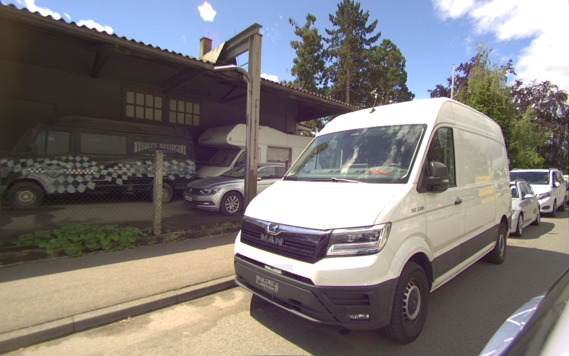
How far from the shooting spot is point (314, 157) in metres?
4.42

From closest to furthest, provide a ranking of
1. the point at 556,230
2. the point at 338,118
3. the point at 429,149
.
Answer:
1. the point at 429,149
2. the point at 338,118
3. the point at 556,230

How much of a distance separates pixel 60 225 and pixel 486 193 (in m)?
7.65

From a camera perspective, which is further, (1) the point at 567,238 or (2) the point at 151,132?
(2) the point at 151,132

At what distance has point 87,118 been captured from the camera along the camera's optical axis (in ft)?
27.0

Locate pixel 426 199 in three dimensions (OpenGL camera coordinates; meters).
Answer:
(1.46, -0.24, -2.94)

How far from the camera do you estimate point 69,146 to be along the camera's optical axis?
7.87m

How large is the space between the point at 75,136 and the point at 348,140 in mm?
7304

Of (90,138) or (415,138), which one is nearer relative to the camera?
(415,138)

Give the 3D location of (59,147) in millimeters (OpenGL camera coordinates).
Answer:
(-5789, 676, -7681)

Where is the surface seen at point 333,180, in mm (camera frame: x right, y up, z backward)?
(571, -61, -3158)

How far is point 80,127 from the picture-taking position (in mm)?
8004

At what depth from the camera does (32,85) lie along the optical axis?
30.3 ft

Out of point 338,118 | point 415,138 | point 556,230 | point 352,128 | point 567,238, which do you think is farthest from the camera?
point 556,230

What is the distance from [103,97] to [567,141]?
47.2 m

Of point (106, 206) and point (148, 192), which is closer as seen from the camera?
point (106, 206)

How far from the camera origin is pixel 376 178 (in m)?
2.90

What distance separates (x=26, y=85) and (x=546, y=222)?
56.4 feet

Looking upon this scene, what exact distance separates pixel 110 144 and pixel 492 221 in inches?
362

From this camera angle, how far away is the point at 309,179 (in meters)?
3.51

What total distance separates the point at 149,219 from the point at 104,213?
211 cm

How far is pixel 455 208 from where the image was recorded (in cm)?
344

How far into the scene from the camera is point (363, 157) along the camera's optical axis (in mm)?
4551
